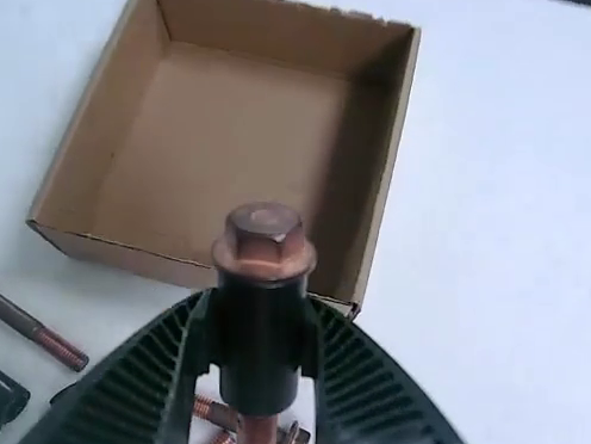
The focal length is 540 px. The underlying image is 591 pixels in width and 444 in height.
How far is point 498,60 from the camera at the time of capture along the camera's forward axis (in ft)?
1.09

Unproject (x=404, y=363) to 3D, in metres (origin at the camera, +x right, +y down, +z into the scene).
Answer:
(0.054, 0.069, 0.265)

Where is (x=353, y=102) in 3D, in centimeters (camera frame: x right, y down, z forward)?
(3.4, -7.0, 31.6)

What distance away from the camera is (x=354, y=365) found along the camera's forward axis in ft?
0.34

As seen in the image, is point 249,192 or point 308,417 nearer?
point 308,417

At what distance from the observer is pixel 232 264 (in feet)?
0.39

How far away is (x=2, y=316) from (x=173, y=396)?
0.20 meters

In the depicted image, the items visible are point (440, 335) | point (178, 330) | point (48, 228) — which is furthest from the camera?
point (440, 335)

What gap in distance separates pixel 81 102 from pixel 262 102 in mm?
103

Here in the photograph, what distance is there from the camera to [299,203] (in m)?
0.29

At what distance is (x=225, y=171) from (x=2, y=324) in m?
0.14

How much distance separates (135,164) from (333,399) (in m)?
0.24

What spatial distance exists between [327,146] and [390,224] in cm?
5.7

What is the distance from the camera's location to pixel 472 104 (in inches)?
12.63

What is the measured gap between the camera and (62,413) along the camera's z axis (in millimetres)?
88

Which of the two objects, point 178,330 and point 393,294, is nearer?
point 178,330

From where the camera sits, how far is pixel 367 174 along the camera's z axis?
0.30 meters

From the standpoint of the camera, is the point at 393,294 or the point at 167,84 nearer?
the point at 393,294

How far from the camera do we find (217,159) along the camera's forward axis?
30.3cm

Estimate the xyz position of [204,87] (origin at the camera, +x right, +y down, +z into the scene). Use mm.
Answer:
(-55, -80, 321)

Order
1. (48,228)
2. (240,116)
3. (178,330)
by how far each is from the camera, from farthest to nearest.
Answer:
1. (240,116)
2. (48,228)
3. (178,330)

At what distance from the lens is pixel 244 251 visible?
117mm
